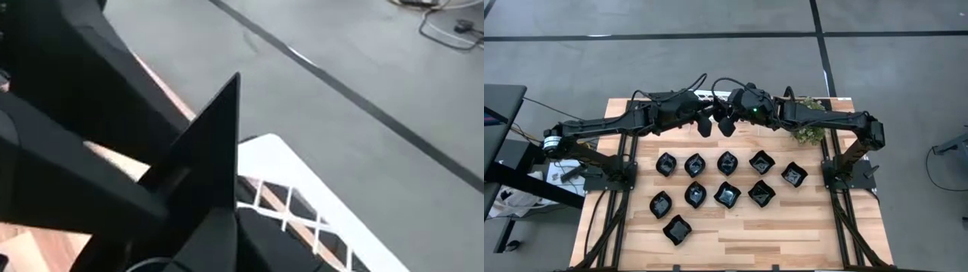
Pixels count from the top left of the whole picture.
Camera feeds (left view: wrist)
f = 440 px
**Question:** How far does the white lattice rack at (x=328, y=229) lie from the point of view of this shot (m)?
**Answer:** Roughly 0.340 metres

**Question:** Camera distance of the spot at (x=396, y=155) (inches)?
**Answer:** Roughly 69.2 inches

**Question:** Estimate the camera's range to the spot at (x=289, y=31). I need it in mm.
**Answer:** Roughly 2315 millimetres

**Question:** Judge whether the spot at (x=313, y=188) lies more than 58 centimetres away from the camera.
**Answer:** Nope

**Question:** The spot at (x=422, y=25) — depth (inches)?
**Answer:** Roughly 99.0 inches

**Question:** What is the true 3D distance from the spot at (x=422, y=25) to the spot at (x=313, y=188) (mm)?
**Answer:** Roughly 2420 millimetres

